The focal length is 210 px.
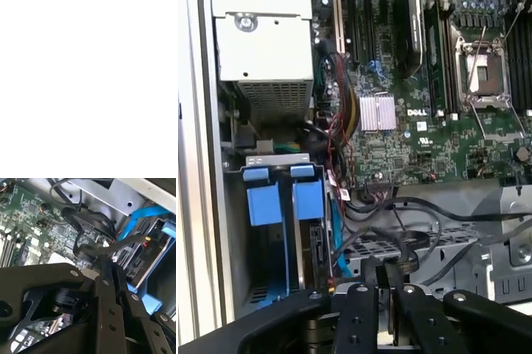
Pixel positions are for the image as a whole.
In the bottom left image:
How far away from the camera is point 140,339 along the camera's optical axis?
0.092 m

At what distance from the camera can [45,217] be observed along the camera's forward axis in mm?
362

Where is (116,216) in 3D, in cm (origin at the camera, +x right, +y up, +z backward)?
(4.6, 8.0, -34.0)

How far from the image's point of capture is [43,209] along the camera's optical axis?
342 mm

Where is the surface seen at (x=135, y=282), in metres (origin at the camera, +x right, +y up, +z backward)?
(0.050, -0.017, -0.218)

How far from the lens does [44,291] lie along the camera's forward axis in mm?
98

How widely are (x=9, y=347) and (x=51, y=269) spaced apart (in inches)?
1.77

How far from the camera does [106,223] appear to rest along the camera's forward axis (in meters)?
0.336

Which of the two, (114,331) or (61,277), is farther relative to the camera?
(61,277)

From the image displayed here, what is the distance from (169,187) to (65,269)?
4.21 inches

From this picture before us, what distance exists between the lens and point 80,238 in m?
0.355

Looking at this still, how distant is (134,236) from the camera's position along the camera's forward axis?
0.189 m

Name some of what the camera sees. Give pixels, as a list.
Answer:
- black wire [87, 251]
- blue flat cable [144, 212]

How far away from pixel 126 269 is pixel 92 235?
0.145 meters

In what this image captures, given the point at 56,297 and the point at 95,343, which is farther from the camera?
the point at 56,297

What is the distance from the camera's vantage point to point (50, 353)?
7.0 cm

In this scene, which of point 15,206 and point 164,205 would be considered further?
point 15,206

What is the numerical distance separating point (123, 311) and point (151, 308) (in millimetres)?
117
